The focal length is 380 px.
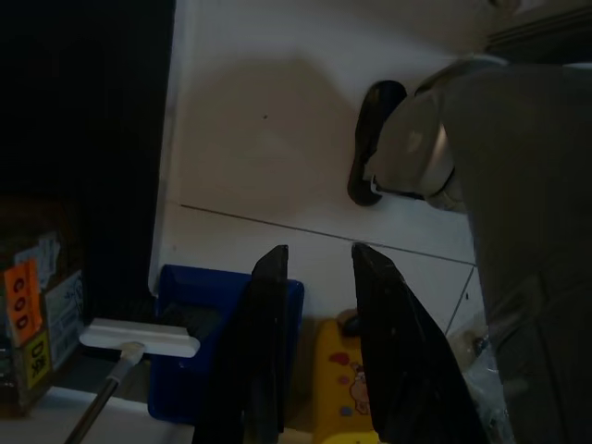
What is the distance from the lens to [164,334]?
0.60 meters

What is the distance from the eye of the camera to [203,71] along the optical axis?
0.56 meters

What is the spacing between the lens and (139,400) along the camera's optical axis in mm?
648

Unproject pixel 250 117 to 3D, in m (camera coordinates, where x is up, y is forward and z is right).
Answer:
(0.162, 0.586, -0.076)

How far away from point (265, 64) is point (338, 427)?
1.706 feet

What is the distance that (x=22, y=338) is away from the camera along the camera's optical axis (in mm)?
526

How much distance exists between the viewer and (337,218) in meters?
0.64

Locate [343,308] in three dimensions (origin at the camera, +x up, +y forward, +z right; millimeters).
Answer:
(-162, 699, 82)

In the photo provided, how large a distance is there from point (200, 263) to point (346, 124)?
34.5cm

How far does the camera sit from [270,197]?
63.2 centimetres

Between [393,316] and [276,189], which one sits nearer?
[393,316]

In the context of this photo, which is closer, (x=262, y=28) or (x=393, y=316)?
(x=393, y=316)

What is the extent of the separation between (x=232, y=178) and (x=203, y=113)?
0.365ft

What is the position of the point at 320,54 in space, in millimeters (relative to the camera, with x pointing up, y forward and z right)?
(247, 556, 31)

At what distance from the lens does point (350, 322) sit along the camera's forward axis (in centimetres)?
67.3

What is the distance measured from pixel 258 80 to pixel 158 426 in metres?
0.59

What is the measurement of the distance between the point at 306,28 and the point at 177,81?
208mm

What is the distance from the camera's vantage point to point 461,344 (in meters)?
0.72

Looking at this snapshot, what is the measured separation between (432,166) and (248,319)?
0.651 ft

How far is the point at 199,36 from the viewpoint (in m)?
0.55
